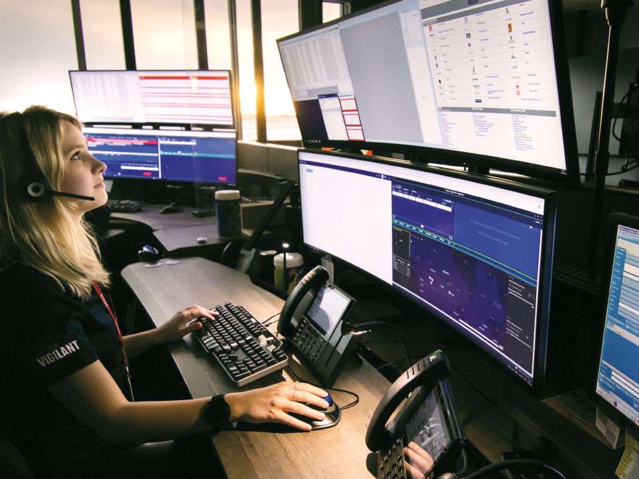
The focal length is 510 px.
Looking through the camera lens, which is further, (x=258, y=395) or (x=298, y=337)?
(x=298, y=337)

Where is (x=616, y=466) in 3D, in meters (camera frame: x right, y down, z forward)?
(0.46, 0.35, 0.75)

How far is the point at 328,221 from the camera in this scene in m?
1.59

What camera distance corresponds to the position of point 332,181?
1521mm

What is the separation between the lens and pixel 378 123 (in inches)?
60.3

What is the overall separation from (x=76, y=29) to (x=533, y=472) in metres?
5.36

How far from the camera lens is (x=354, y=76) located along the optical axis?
1.54 metres

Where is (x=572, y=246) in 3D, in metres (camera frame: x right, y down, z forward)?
(0.61, 0.02, 1.20)

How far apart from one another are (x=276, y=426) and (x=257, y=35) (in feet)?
16.9

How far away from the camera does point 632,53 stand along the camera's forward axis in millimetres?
2655

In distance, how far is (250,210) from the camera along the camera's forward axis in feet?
8.01

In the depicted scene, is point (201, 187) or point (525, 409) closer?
point (525, 409)

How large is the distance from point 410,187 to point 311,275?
35 centimetres

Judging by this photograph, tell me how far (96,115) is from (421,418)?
332cm

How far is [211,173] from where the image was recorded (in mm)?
3086

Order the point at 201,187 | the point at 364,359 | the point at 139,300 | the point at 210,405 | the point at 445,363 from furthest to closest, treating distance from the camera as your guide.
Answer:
the point at 201,187
the point at 139,300
the point at 364,359
the point at 210,405
the point at 445,363

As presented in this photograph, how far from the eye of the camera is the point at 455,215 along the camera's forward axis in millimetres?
1034

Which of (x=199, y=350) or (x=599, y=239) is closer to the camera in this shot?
(x=599, y=239)

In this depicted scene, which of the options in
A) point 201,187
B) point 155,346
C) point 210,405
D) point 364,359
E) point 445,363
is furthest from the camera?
point 201,187

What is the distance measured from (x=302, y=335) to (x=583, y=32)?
8051 millimetres

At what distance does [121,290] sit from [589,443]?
2684 mm

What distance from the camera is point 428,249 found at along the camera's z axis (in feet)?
3.74

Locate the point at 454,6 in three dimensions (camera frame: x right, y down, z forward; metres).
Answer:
(0.29, -0.49, 1.08)
